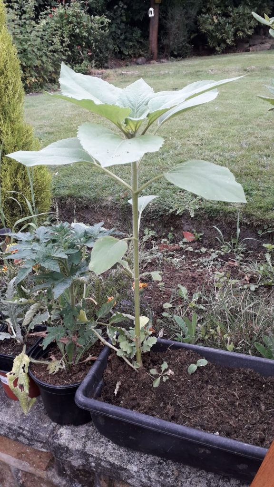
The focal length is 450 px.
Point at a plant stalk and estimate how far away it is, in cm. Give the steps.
Pixel: (135, 261)
Endpoints: (134, 163), (140, 366)
Apparent size = sqrt((140 - 134)^2 + (366 - 163)^2) = 203 px
True size: about 47.4 cm
Depth = focal length * true size / apparent size = 450 * 47.4 / 203 = 105.1 cm
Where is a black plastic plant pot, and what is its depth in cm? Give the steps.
Pixel: (172, 432)
Endpoints: (75, 397), (266, 448)
Apparent size = sqrt((266 - 75)^2 + (448 - 397)^2) = 198 px
True size: about 45.4 cm
Depth = focal length * true size / apparent size = 450 * 45.4 / 198 = 103.2 cm
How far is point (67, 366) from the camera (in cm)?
124.6
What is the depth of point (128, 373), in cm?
120.2
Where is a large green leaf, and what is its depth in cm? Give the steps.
Pixel: (184, 93)
Endpoints: (148, 106), (240, 76)
Apparent size = sqrt((240 - 148)^2 + (106 - 76)^2) = 97 px
True size: about 19.6 cm
Depth = focal length * true size / apparent size = 450 * 19.6 / 97 = 90.9 cm
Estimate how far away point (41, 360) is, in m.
1.27
